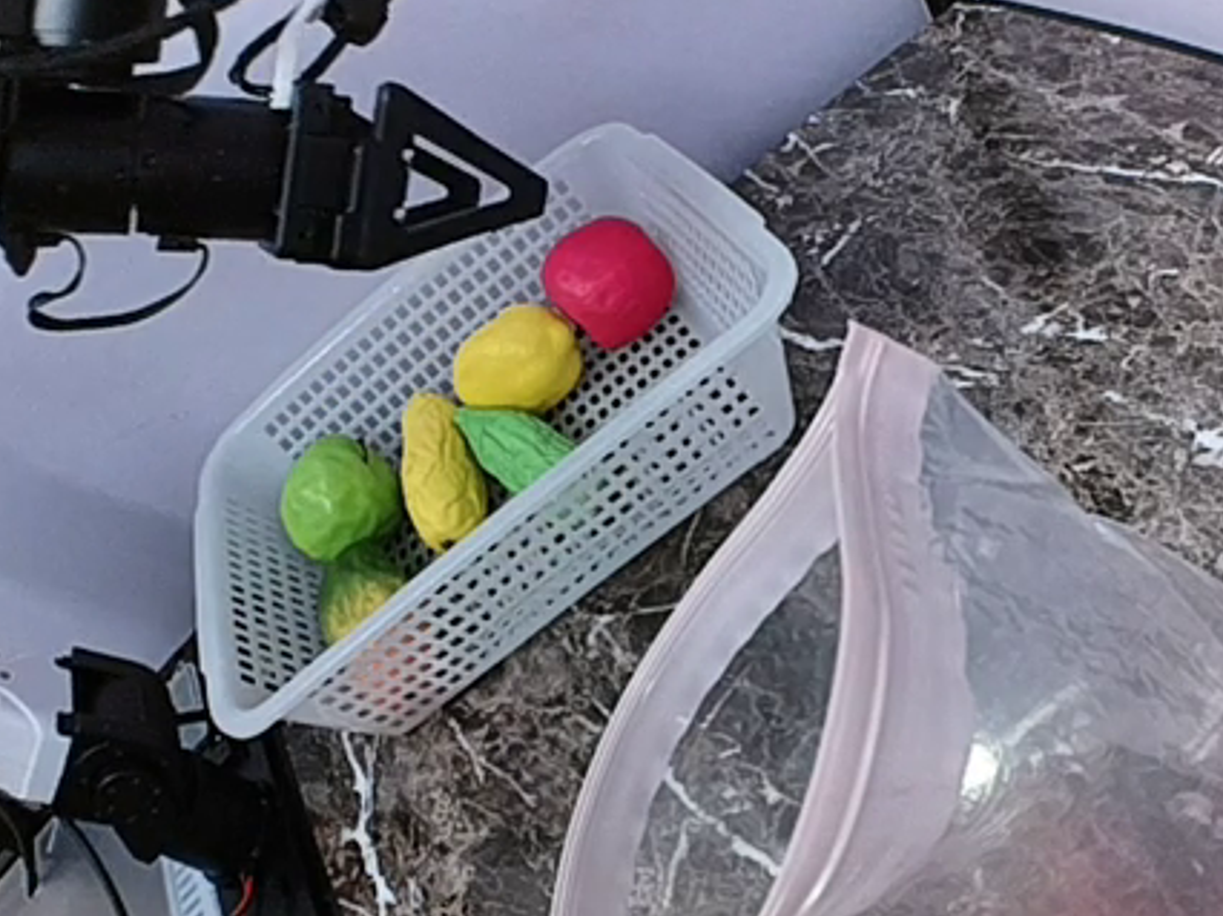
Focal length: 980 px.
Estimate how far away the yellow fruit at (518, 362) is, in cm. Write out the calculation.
Real span ≈ 6.1 cm
Endpoints: (518, 305), (518, 409)
Span in the image = 409 - 305 = 104 px
Depth = focal length × real span / span in the image = 980 × 6.1 / 104 = 57.5 cm
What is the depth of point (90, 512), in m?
0.587
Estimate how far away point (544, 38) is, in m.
0.582
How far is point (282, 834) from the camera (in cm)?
50.6
